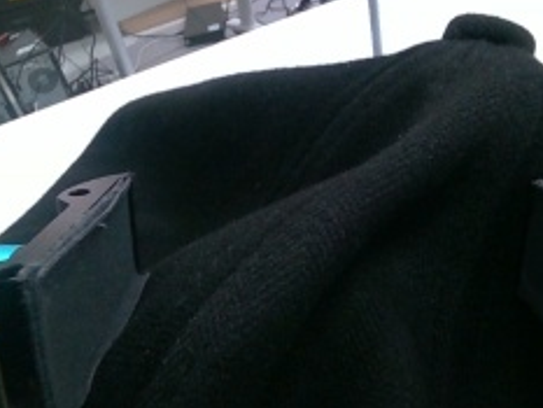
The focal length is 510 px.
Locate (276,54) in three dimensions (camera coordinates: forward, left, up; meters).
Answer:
(0.422, -0.004, 0.126)

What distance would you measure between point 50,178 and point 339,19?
0.285 meters

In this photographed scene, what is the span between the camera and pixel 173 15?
263.4 cm

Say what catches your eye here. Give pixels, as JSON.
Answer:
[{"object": "hat", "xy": [367, 250]}]

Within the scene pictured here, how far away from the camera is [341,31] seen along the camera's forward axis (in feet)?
1.426

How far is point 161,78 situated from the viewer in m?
0.431

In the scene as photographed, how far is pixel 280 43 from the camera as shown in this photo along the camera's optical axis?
440mm

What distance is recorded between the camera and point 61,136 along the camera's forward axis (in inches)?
15.00

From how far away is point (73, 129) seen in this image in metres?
0.386

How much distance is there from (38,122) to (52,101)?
1323 millimetres

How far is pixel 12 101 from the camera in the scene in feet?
4.672

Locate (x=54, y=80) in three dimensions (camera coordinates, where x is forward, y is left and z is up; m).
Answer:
(1.583, 0.683, 0.390)

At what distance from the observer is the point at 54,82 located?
1.585 metres
